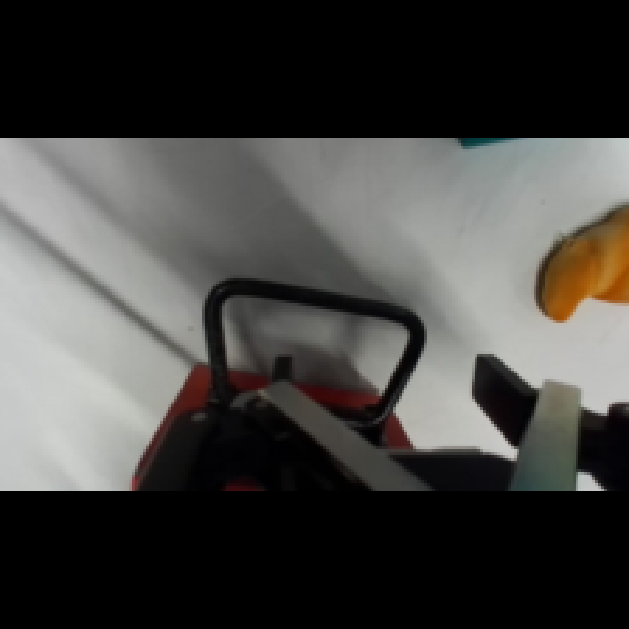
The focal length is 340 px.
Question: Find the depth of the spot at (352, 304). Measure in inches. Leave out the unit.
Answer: 8

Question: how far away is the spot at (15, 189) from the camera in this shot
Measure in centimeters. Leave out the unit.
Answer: 16

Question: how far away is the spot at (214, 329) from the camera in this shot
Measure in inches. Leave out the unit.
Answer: 6

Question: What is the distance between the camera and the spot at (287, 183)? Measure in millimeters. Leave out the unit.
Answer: 173

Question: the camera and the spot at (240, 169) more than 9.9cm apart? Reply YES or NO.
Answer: YES.

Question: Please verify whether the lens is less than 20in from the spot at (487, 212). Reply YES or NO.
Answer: YES.

